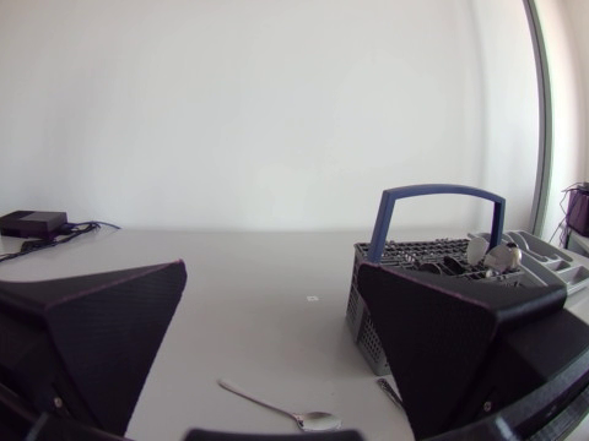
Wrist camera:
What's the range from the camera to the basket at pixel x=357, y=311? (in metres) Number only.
0.345
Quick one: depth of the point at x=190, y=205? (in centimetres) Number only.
76.7
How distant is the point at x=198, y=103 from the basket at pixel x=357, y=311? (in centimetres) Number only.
66.5
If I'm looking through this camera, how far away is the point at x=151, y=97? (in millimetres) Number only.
659
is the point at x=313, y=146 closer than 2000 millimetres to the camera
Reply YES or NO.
YES
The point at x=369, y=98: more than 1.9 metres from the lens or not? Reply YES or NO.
NO
